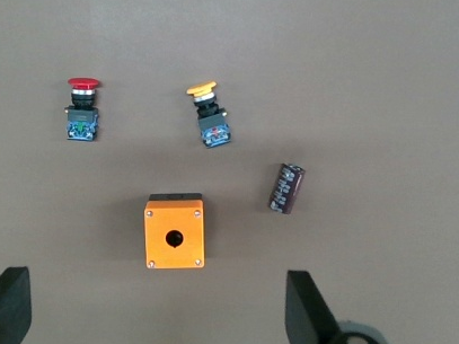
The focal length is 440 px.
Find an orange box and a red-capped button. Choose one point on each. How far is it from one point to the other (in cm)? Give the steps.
Orange box: at (171, 215), depth ~ 53.4 cm
Red-capped button: at (81, 84), depth ~ 54.7 cm
Gap across the image ~ 19.8 cm
Depth gap = 54.7 - 53.4 = 1.3 cm
Distance = sqrt(gap across the image**2 + depth gap**2) = sqrt(19.8**2 + 1.3**2) = 19.8 cm
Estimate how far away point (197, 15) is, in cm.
55.9
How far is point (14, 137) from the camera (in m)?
0.58
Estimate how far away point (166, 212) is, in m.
0.53
